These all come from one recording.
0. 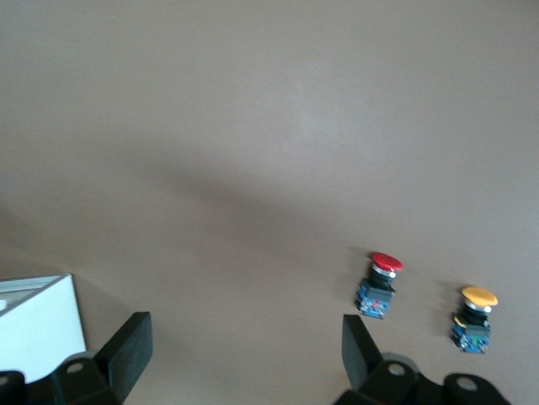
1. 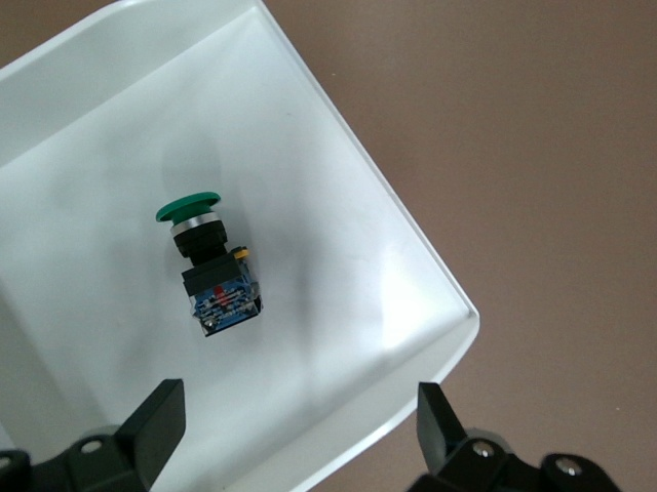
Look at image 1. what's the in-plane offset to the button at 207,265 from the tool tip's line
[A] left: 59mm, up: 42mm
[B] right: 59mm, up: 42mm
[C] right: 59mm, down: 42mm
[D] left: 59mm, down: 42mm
A

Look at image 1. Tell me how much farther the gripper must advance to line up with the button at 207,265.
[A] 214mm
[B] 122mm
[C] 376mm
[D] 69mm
D

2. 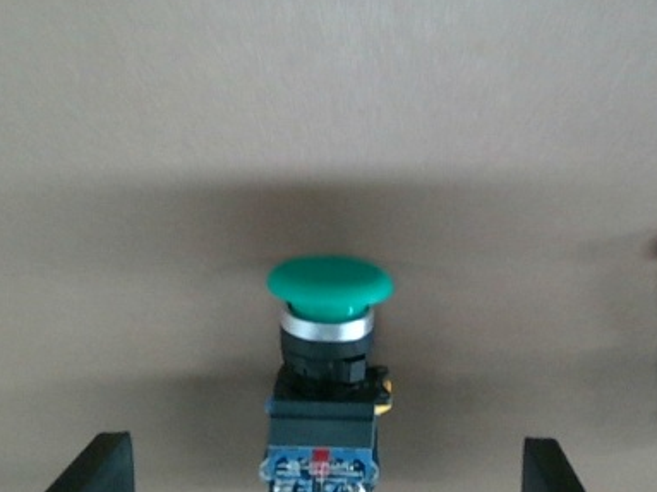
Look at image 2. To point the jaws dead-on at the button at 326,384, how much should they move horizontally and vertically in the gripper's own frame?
Left: 5mm, up: 1mm.

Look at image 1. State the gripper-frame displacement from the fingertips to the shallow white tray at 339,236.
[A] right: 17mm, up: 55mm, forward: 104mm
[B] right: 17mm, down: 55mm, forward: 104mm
A

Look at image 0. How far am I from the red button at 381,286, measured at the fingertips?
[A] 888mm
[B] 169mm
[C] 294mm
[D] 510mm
C

